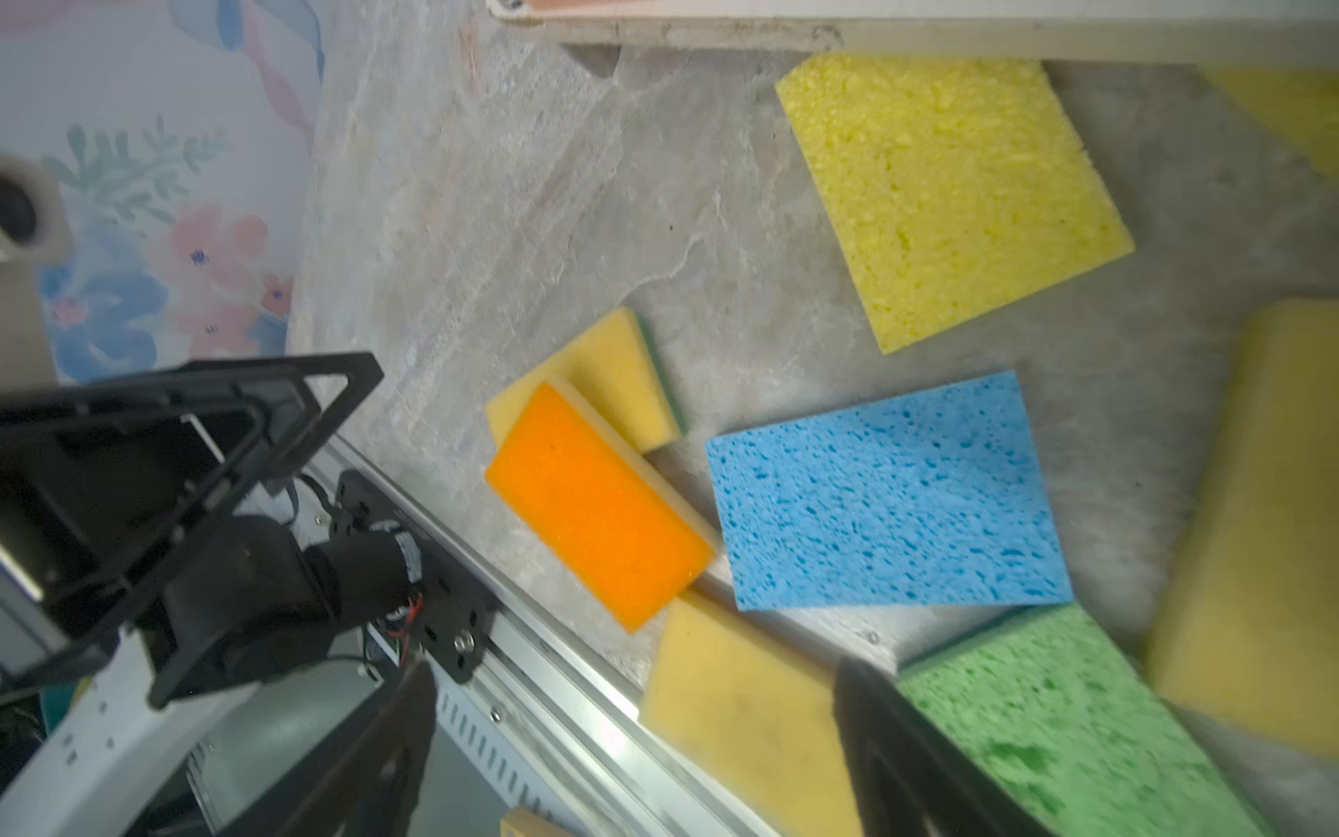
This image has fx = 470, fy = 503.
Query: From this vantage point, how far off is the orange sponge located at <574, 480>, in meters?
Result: Its depth is about 0.236m.
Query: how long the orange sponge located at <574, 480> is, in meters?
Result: It comes to about 0.114m.
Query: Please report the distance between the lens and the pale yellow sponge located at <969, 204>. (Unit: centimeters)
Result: Somewhere near 17.2cm.
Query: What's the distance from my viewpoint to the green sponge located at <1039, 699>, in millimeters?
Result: About 163mm.
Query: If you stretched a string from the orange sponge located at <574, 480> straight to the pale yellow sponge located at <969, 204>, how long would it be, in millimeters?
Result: roughly 196mm
